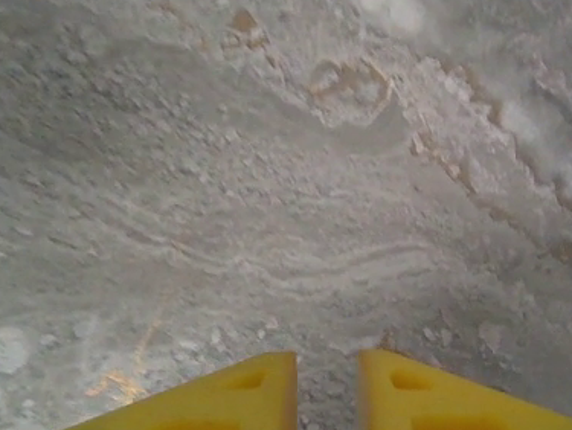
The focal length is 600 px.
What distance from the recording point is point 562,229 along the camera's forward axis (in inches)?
6.89

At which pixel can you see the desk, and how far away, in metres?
(279, 99), 0.137 metres

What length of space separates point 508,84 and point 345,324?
0.078m

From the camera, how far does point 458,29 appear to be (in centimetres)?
14.9

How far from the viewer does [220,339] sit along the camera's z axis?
0.475 feet

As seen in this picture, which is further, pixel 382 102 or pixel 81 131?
pixel 382 102

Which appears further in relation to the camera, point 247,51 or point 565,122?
point 565,122

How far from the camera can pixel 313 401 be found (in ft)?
0.516

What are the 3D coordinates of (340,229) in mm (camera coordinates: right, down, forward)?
(14, 3, 149)

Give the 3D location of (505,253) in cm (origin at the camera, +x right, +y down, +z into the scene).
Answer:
(6.3, 1.1, 16.9)

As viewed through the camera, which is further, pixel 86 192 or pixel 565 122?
pixel 565 122

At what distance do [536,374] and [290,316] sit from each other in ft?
0.281

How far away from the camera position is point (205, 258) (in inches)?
5.48

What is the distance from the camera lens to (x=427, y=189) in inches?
6.13

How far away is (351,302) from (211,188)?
0.048 metres

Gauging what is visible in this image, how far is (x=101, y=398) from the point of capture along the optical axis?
138mm

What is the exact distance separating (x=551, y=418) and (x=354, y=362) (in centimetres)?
9.3

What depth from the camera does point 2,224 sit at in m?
0.123
